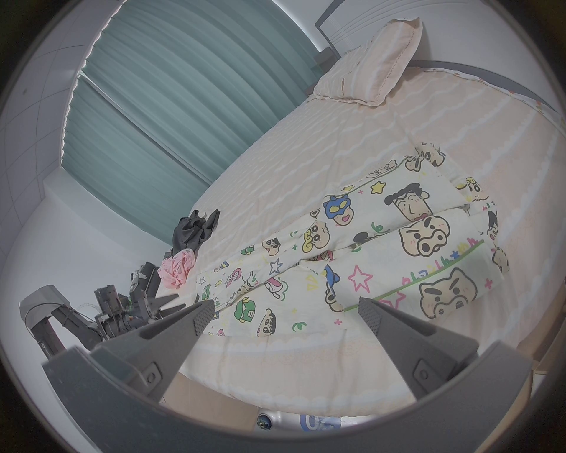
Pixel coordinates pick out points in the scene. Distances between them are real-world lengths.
The segment joining pixel (329, 324) and pixel (330, 304) has a length of 2.3 centimeters.
Pixel (262, 97) and pixel (210, 252) sit about 143.9 centimeters from each other.
In camera coordinates, pixel (395, 129) has a depth of 24.2 centimeters.
Of pixel (210, 252) and pixel (330, 304), the camera is farther from pixel (210, 252).
The nearer to the camera, of pixel (415, 153) and pixel (360, 141), is pixel (415, 153).
In camera coordinates, pixel (262, 97) has a depth of 114.7 centimeters.
As the crow flies, pixel (360, 141) to pixel (415, 153) is 14.0 centimeters.
The z-distance from the camera to pixel (329, 324) is 14.7 centimeters.
